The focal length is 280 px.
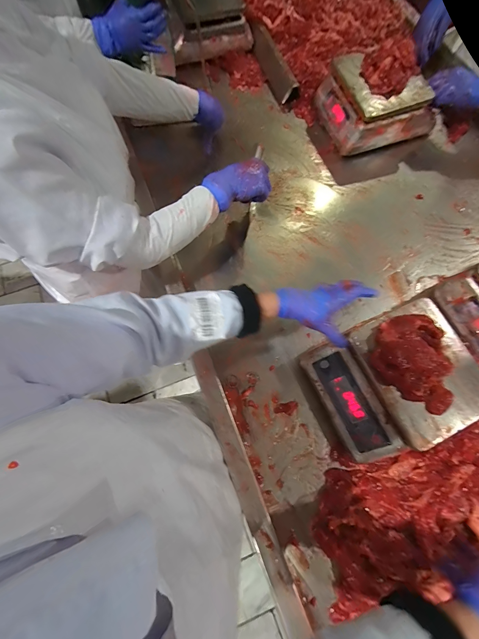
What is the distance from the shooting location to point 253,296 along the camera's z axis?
1.395ft

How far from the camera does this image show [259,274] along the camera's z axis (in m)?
0.659

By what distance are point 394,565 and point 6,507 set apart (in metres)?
0.591

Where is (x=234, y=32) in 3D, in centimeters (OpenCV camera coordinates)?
(-1.6, -86.7, 86.1)

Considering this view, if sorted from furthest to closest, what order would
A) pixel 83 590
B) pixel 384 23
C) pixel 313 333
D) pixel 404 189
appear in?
pixel 384 23
pixel 404 189
pixel 313 333
pixel 83 590

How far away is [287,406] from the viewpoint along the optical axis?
55.6 cm

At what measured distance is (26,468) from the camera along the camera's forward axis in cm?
14.9

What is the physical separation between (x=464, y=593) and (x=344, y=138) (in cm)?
91.9

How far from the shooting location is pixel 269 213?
729 millimetres

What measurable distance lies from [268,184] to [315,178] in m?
0.269

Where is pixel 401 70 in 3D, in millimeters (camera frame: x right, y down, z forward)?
(385, -590, 682)

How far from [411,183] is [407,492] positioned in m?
0.742

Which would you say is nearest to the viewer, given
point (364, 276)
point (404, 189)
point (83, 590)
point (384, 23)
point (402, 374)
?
point (83, 590)

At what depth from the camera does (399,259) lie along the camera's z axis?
69.3cm

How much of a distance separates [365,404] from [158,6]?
962mm

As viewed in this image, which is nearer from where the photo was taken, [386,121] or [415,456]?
[415,456]

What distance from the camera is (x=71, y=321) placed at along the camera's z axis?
9.93 inches

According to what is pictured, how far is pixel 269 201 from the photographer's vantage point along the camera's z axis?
2.421ft

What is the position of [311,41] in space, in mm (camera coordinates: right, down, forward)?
(205, -800, 824)

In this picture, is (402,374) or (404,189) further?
(404,189)

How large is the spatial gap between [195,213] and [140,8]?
52.8 centimetres

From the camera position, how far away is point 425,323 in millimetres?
494

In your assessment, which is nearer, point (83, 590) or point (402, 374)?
point (83, 590)
